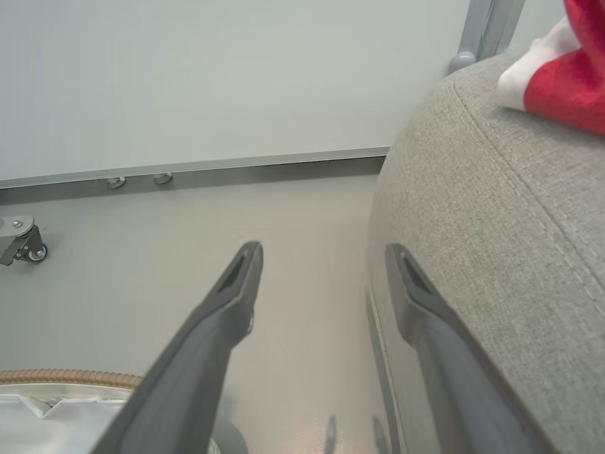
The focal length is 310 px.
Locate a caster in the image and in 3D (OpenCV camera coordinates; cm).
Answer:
[22,245], at (-48.5, 3.2, 53.1)

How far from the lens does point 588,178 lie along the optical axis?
0.405 feet

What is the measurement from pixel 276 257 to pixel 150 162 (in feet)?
1.011

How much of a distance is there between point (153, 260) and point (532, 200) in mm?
559

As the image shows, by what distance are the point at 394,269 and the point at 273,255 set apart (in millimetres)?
448

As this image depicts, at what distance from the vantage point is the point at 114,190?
69.0 centimetres

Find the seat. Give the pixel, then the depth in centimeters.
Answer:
[540,252], 12.3 centimeters

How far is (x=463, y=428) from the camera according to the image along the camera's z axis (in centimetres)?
5.5

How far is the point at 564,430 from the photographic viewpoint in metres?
0.098

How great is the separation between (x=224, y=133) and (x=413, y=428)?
0.506 meters

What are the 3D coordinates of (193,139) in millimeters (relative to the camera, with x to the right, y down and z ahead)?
(-195, -157, 559)

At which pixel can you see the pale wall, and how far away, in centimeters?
(193, 75), 47.3 centimeters

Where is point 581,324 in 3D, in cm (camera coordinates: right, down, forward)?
(9.9, 3.5, 10.4)

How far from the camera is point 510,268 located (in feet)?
0.430

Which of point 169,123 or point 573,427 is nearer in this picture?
point 573,427

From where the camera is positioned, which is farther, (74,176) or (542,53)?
(74,176)

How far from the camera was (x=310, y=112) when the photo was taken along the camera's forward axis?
0.524m

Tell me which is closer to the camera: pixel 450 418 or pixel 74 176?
pixel 450 418

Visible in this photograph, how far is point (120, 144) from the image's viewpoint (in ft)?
1.839

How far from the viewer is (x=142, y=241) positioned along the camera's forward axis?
1.910 ft
